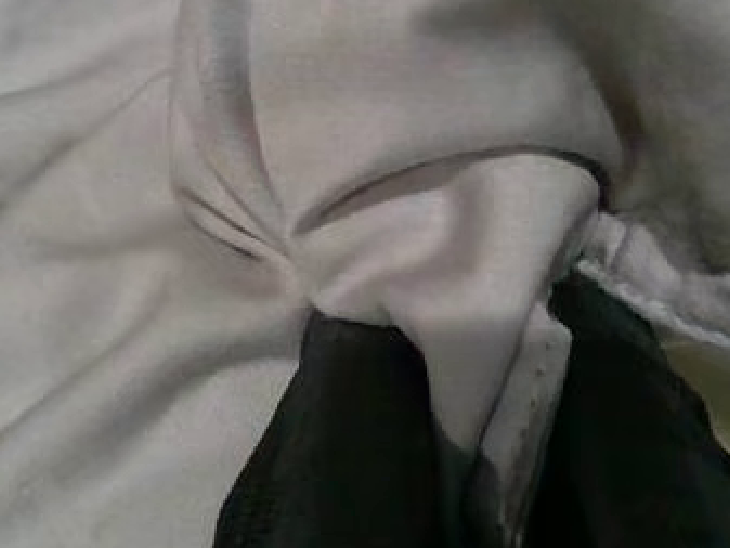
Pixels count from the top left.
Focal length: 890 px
Operator: Range to point (328, 299)?
Robot: About 7.8 cm.
Operator: Let me check the distance from point (590, 180) to point (540, 447).
Robot: About 2.5 cm.
Operator: For this image, determine the depth of point (585, 319).
Robot: About 7.1 cm.
